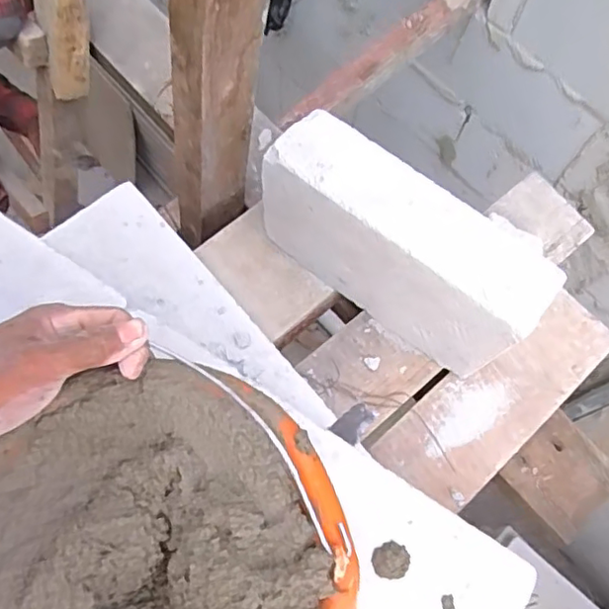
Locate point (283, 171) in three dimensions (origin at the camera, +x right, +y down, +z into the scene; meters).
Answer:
(-0.020, -0.126, 0.583)

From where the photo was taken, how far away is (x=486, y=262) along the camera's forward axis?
0.55m

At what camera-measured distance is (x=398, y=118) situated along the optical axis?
144.7 centimetres

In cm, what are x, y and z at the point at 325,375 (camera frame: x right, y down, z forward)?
(2.5, 8.2, 71.4)

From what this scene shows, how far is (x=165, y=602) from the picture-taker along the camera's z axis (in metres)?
0.39

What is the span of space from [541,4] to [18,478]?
1.05m

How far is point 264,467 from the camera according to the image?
37.7 centimetres

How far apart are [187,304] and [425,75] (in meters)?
0.90

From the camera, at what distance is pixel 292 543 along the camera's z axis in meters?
0.36

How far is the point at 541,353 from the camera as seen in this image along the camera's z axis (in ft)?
2.46

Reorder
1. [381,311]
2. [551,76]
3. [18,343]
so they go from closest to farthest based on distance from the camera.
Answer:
[18,343] → [381,311] → [551,76]

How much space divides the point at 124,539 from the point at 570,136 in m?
1.08

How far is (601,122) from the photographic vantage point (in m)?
1.07

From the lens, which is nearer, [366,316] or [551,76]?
[366,316]

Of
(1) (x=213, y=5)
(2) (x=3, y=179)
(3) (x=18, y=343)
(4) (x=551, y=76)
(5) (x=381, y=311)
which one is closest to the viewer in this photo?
(3) (x=18, y=343)

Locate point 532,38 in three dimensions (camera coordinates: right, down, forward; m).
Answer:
(0.398, -0.465, 1.076)

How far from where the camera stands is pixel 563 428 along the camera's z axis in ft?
2.55

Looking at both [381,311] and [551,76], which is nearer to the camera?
[381,311]

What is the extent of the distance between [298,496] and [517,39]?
3.296ft

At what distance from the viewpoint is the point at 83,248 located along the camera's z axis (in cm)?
65.8

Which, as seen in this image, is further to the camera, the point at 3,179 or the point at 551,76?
the point at 3,179

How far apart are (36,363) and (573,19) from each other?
1.00 meters

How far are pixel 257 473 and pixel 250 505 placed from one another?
19mm
